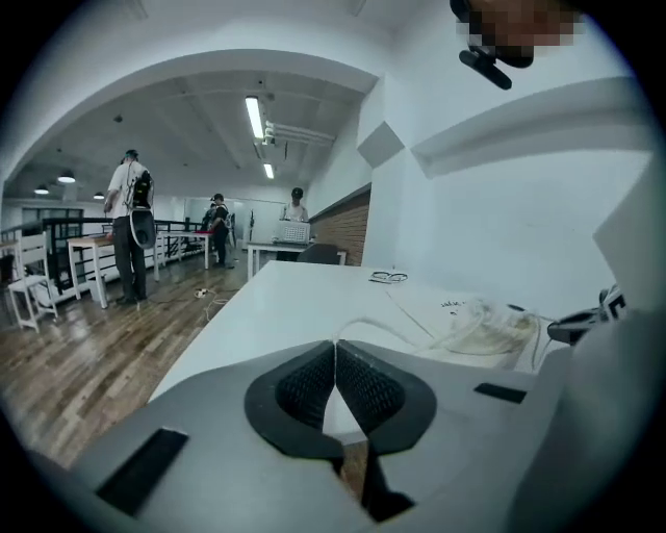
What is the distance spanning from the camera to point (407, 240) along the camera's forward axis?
0.88 m

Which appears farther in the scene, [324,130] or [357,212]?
[324,130]

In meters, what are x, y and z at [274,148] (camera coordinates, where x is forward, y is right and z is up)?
(3.307, -1.490, 2.877)

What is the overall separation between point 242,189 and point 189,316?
534.1 cm

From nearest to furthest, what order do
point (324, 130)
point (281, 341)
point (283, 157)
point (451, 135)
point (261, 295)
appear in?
point (281, 341) < point (261, 295) < point (451, 135) < point (324, 130) < point (283, 157)

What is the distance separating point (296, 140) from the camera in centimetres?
278.3

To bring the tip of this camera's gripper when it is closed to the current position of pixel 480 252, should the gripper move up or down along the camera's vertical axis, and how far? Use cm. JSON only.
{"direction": "up", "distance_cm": 10.1}

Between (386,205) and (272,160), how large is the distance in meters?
4.55

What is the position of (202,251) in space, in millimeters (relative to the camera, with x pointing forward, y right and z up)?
(4575, -4586, 399)

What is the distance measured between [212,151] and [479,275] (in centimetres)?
714.3

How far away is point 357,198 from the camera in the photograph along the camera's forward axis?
6.710ft

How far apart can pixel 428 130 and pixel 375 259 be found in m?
0.88

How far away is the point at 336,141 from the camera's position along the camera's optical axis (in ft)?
8.69

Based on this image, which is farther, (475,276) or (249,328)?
(475,276)

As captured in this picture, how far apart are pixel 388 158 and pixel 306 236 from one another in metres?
1.35

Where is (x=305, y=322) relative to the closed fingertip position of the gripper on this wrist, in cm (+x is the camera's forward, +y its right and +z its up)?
(9.5, -4.6, -2.7)

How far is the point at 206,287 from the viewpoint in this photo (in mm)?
2125

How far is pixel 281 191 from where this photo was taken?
5434mm

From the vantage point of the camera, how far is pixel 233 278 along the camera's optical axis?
9.311 feet

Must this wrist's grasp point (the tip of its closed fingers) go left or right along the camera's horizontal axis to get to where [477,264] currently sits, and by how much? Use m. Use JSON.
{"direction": "right", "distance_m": 0.650}

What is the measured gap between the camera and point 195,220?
4753 mm

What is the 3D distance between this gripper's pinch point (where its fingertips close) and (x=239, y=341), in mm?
115

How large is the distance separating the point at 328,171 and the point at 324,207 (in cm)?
80.5

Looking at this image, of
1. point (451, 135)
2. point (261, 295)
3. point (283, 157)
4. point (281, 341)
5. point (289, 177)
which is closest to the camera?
point (281, 341)

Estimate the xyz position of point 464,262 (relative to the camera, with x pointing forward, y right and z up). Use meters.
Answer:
(0.641, 0.639, 0.000)

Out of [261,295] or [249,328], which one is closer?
[249,328]

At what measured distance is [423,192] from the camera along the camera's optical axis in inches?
33.84
